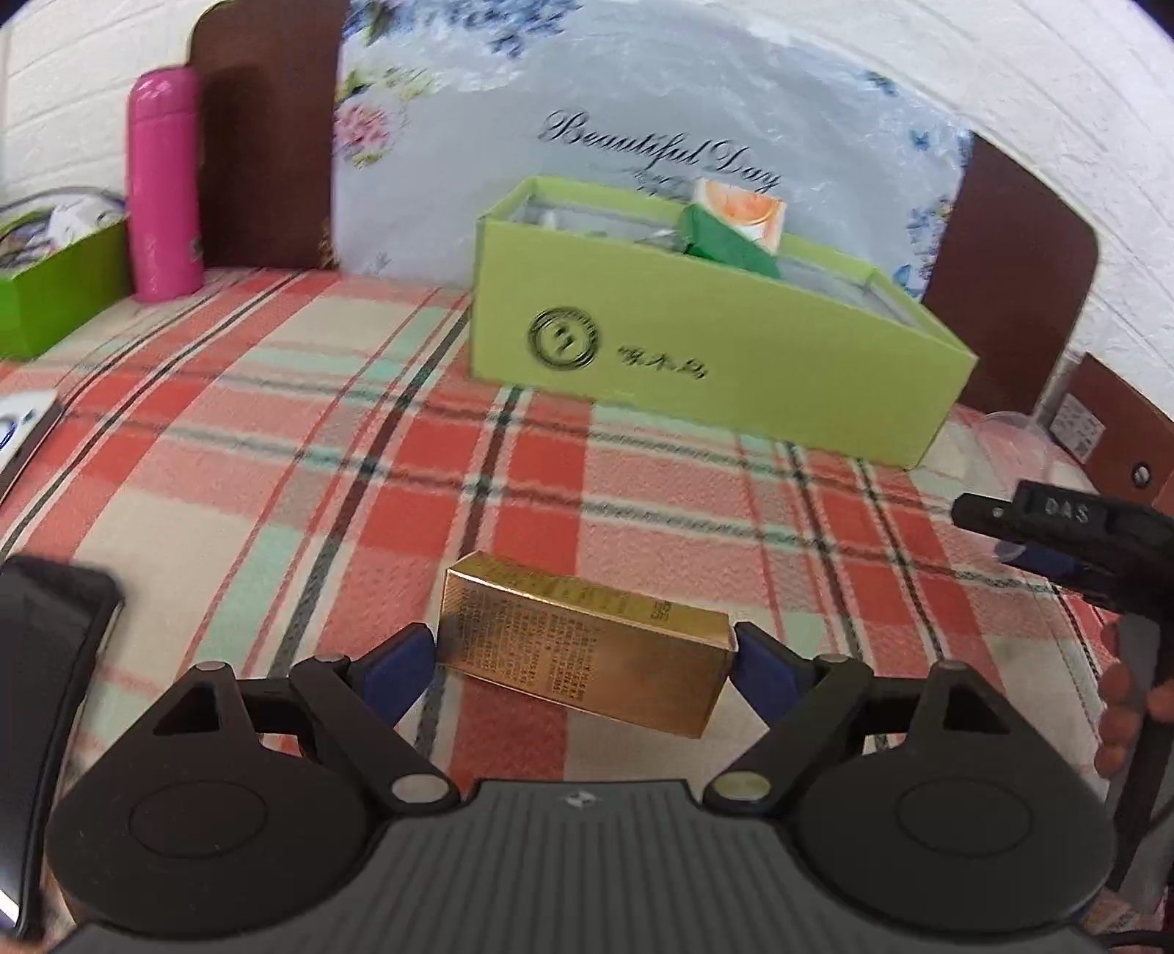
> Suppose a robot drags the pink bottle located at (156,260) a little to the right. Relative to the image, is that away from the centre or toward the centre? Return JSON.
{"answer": "toward the centre"}
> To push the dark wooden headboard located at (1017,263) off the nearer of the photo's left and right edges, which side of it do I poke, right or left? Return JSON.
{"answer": "left"}
